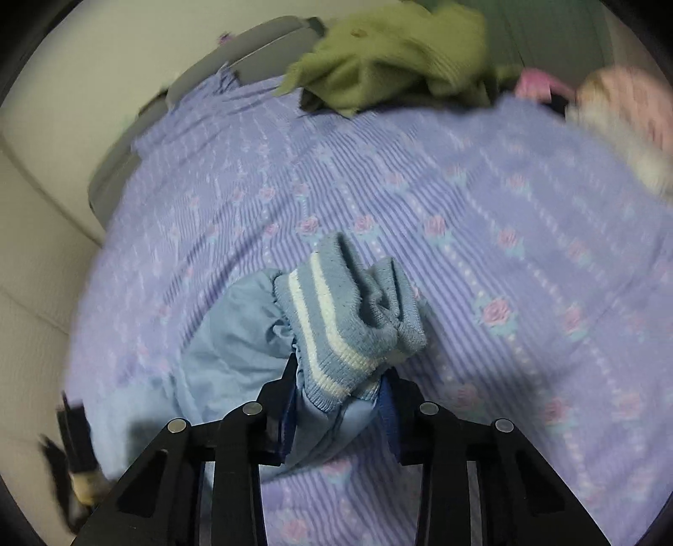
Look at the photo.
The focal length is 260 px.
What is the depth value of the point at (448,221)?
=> Around 201 millimeters.
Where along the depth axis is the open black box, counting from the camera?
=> This photo doesn't show any open black box.
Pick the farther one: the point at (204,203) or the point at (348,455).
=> Farther: the point at (204,203)
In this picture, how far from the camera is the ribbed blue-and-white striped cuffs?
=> 87 millimeters from the camera.
